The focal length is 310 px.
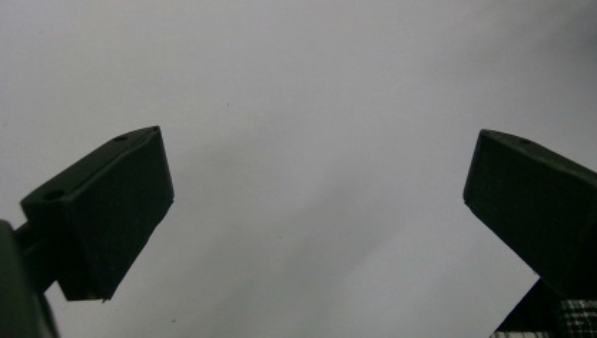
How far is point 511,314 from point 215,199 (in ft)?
0.554

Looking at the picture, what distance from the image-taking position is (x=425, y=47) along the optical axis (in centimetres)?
26.5

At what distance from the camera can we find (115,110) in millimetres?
209

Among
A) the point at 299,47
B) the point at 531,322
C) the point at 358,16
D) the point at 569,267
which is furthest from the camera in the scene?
the point at 358,16

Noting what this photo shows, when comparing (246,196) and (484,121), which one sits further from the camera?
(484,121)

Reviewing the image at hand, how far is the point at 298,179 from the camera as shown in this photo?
0.190m

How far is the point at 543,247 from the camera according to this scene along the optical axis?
0.060 m

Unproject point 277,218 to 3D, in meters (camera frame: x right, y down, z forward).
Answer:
(-0.012, 0.028, 0.177)

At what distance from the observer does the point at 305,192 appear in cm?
18.6

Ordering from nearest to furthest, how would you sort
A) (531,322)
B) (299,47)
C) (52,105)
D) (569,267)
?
1. (569,267)
2. (531,322)
3. (52,105)
4. (299,47)

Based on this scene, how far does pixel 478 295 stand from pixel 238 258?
0.128 m

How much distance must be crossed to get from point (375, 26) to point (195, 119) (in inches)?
7.10

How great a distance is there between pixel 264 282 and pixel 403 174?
108 millimetres

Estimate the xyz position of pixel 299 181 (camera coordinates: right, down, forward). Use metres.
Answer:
(0.001, 0.007, 0.190)

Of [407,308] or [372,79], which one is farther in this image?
[372,79]

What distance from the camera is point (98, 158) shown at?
0.071 m

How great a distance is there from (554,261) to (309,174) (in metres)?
0.142

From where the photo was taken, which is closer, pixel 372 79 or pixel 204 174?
pixel 204 174

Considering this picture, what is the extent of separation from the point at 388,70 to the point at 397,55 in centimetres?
2.3

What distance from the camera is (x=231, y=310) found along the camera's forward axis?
0.150 meters

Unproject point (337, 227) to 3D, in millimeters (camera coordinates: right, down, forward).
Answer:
(22, 33, 176)

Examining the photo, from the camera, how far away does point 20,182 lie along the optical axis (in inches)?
7.00

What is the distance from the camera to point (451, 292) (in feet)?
0.527
